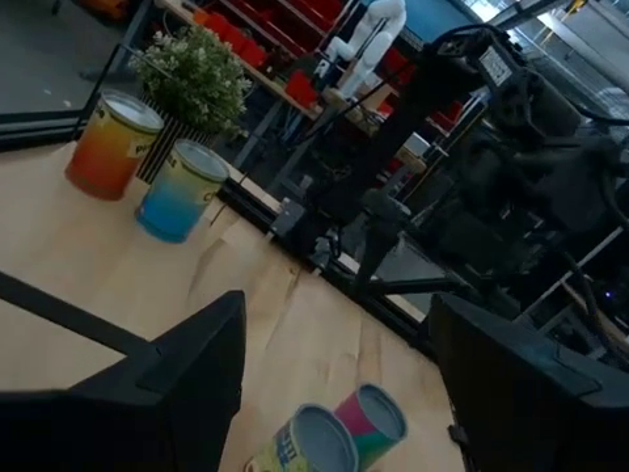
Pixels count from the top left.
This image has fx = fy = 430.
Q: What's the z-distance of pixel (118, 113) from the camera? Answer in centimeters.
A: Approx. 41.7 cm
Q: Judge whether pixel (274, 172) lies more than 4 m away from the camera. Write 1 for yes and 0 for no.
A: 0
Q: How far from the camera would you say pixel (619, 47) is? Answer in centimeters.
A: Approx. 347.2 cm
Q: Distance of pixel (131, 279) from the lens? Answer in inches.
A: Approx. 15.4 in
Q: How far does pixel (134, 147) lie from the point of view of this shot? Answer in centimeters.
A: Approx. 43.9 cm
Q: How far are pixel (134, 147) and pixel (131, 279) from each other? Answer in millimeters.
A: Approx. 143 mm
